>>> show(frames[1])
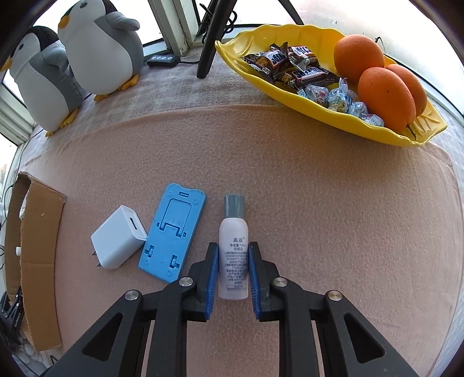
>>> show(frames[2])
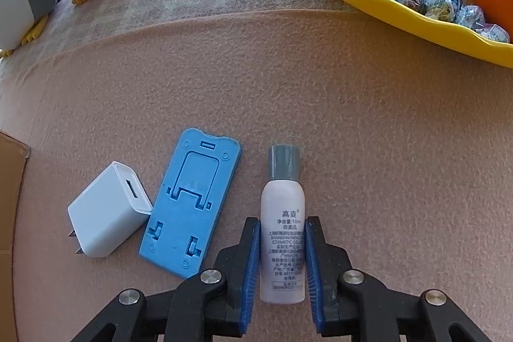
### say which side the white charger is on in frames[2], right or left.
Left

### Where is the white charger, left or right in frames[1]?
Left

